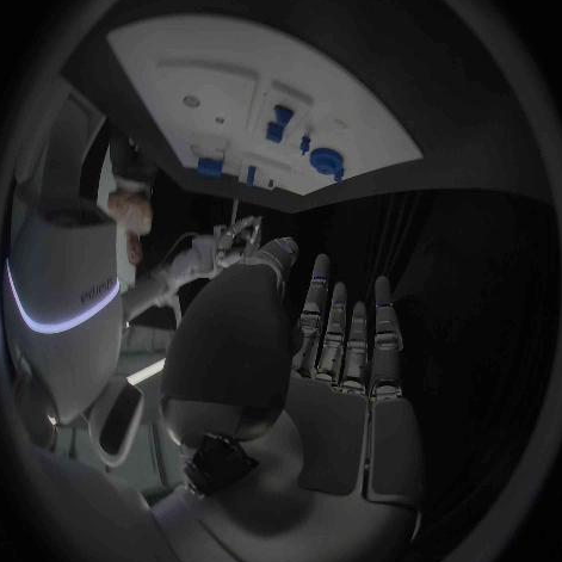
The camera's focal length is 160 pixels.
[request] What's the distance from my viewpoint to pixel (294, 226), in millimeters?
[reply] around 1346 mm
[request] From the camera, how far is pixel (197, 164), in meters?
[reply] around 0.348 m
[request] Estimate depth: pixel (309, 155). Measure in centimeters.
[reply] around 25.3 cm
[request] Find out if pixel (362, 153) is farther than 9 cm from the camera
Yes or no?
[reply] yes
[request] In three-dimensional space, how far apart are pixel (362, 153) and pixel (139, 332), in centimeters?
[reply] around 245.2 cm
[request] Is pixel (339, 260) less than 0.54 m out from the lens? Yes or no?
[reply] no
